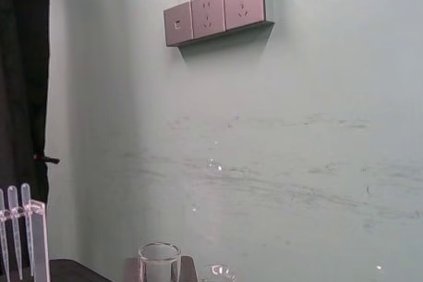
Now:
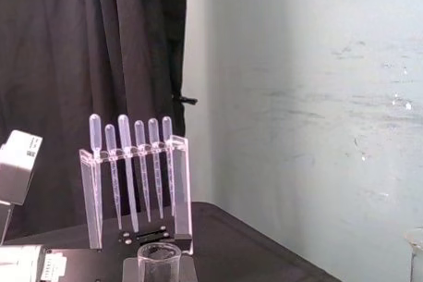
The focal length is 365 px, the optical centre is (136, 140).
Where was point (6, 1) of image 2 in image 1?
out of view
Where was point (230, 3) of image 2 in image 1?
[87, 74]
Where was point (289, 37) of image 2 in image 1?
[135, 108]
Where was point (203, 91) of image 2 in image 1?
[66, 151]
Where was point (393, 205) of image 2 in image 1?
[217, 246]
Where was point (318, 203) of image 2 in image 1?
hidden
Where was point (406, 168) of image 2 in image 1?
[222, 216]
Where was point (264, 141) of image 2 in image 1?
[120, 196]
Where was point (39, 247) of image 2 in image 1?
out of view
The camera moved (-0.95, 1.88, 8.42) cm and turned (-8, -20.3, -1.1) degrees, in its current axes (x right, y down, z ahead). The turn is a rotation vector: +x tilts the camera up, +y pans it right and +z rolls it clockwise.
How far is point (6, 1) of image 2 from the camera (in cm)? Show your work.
Match in image 1: out of view, so can't triangulate
Depth ≈ 108.4 cm
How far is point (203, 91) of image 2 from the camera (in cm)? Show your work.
Match in image 1: (66, 151)
Lens distortion: small
Corrected for the turn = (66, 151) rotated by (8, 20.3, 1.1) degrees = (197, 99)
Shift in y = 99 - 91 = 8 px, too small to triangulate
Depth ≈ 126.6 cm
